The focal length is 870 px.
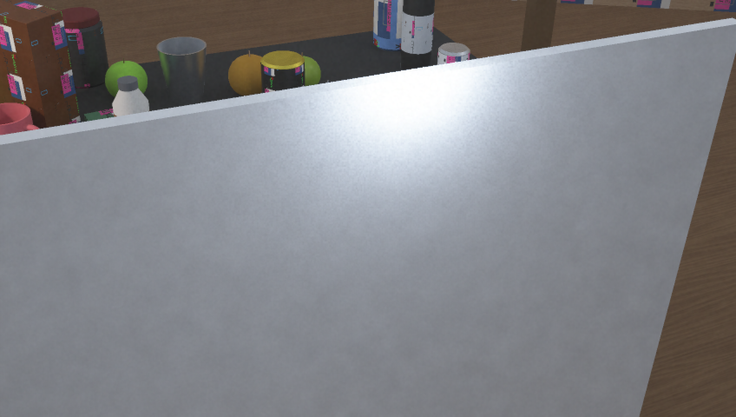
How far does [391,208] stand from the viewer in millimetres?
1044

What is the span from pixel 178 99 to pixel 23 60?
29.5 cm

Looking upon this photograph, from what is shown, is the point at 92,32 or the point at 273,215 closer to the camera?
the point at 273,215

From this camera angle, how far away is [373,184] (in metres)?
1.015

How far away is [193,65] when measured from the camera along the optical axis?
150.3 cm

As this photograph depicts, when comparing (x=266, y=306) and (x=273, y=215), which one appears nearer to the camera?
(x=273, y=215)

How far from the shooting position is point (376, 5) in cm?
174.4

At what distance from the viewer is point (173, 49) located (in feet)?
5.096

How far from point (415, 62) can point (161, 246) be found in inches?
33.97

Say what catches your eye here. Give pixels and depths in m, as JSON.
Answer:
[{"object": "jar", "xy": [86, 46], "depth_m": 1.548}, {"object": "cup", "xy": [183, 68], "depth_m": 1.499}]

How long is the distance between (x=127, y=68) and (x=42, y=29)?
231 millimetres

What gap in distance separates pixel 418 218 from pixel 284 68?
0.474m

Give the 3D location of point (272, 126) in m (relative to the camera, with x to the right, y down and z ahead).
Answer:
(-0.102, -0.087, 0.919)

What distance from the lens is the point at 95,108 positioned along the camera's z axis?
1.526 m

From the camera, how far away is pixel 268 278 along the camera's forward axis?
3.348 ft

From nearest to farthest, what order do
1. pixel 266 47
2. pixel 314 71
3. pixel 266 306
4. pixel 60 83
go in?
pixel 266 306
pixel 60 83
pixel 314 71
pixel 266 47

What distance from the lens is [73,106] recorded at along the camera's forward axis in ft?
4.563

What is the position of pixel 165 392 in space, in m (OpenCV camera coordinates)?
(-0.244, 0.221, 1.043)
